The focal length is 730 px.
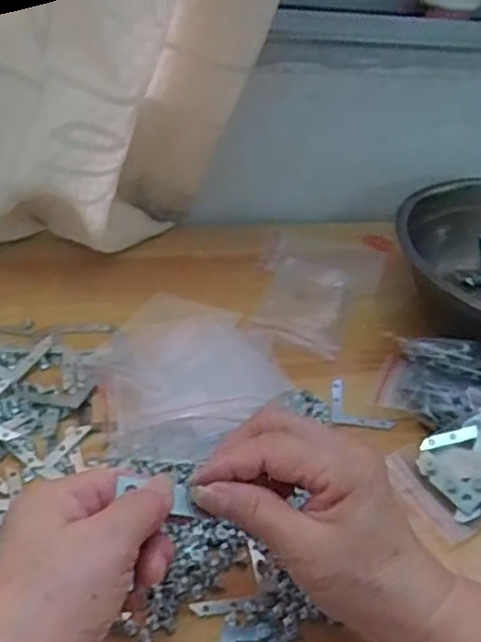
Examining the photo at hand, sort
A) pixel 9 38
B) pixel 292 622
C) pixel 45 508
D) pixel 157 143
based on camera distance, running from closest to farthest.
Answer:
pixel 45 508
pixel 292 622
pixel 9 38
pixel 157 143

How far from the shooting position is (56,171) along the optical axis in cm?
49.3

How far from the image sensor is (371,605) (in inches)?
11.40

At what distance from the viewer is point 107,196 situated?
0.528 metres

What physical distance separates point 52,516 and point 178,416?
0.173m

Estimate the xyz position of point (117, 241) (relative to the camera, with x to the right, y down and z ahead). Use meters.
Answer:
(-0.099, -0.064, 0.605)

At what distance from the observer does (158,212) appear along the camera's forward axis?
0.652m

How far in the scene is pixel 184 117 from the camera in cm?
57.5

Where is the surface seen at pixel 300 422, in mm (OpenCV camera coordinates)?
(28, 46, 328)

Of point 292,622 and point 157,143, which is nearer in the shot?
point 292,622

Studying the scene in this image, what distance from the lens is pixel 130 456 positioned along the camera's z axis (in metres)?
0.429

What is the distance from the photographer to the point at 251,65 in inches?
21.30

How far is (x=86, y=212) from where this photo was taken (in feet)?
1.756

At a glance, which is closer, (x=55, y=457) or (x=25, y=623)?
(x=25, y=623)

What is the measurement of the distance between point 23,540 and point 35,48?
0.350 metres

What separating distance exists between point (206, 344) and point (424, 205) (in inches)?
8.50

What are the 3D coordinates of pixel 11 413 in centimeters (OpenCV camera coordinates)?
(-13.8, 5.7, 45.1)

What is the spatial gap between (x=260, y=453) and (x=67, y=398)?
0.192m

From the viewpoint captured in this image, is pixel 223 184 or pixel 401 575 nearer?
pixel 401 575

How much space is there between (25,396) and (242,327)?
149mm

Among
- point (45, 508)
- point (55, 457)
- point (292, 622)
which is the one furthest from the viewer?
point (55, 457)

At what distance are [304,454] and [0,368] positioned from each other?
0.854 ft

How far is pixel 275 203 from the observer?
650 mm
